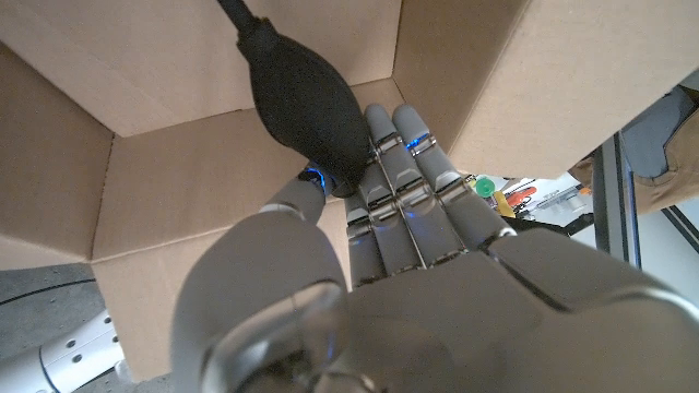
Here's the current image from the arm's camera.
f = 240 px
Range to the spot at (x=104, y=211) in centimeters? 21.4
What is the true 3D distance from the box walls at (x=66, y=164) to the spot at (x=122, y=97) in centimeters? 6.8
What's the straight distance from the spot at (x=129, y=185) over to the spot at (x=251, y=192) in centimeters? 11.6
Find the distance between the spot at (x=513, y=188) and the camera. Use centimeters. 124.0
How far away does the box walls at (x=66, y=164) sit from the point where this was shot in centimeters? 19.5
